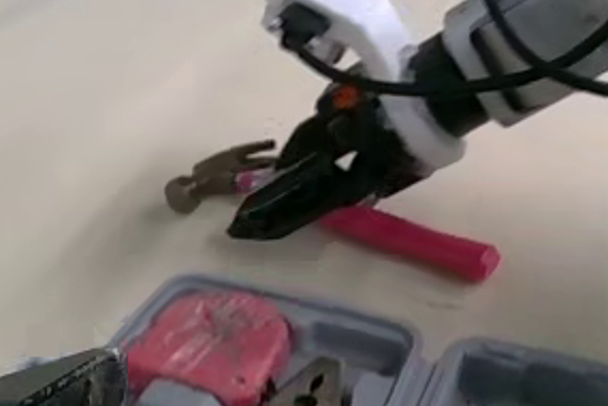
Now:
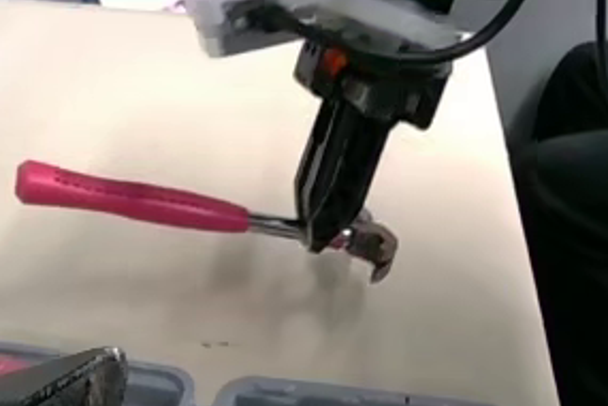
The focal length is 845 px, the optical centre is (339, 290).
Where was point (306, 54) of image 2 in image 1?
moved
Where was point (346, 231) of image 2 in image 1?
moved
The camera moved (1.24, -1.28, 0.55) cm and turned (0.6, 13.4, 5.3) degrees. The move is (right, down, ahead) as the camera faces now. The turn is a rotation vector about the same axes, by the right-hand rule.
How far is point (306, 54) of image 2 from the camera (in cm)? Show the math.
In image 1: it moved, so can't triangulate
Estimated depth ~ 33.8 cm
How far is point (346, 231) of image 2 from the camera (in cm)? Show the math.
In image 1: it moved, so can't triangulate
Estimated depth ~ 38.2 cm
